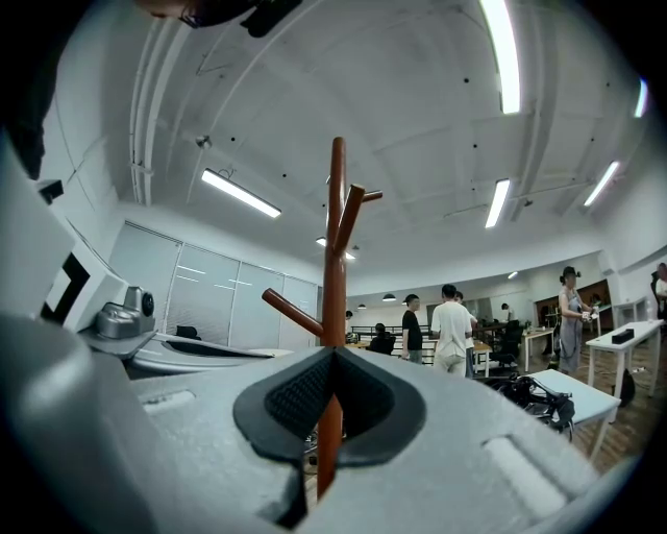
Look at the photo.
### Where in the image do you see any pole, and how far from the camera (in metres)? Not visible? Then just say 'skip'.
337,250, 0.20 meters

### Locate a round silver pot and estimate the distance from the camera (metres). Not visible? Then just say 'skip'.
skip

